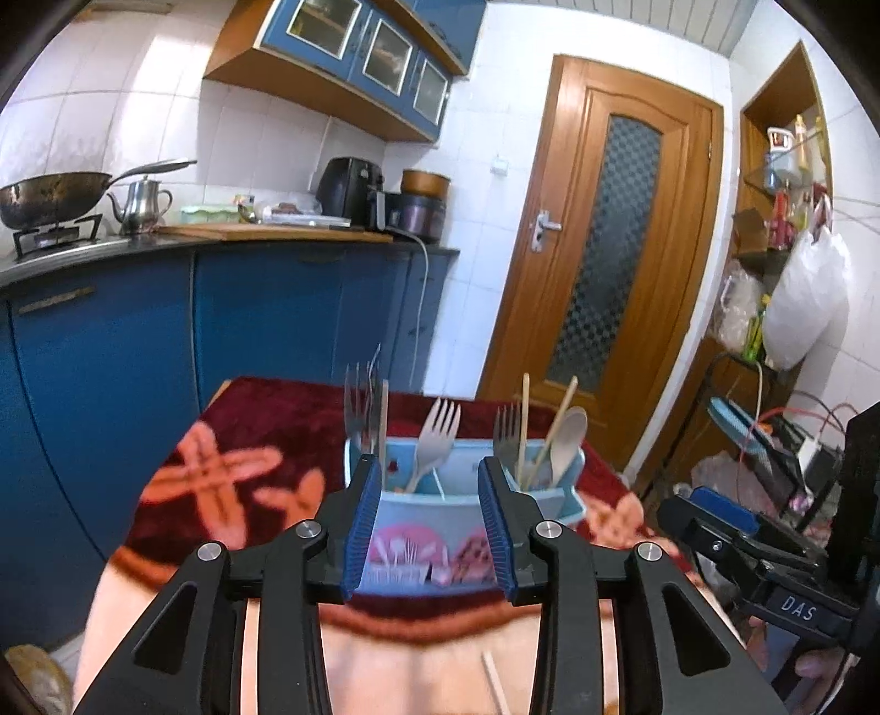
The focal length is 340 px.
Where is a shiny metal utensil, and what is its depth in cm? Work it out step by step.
Location: (438, 433)
Opposite edges: (416, 443), (450, 452)
Size in pixels = √((450 − 416)² + (452 − 443)²) = 35 px
Physical size ≈ 2.7 cm
Distance = focal length × physical size ÷ size in pixels = 340 × 2.7 ÷ 35 = 26.2 cm
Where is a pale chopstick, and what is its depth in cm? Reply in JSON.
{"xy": [572, 385], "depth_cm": 25.8}
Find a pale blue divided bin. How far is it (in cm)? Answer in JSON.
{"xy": [429, 547], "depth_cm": 20.7}
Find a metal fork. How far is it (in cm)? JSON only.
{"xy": [505, 435], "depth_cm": 26.0}
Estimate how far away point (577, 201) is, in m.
1.183
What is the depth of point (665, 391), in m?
1.288
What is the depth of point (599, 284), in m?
1.282
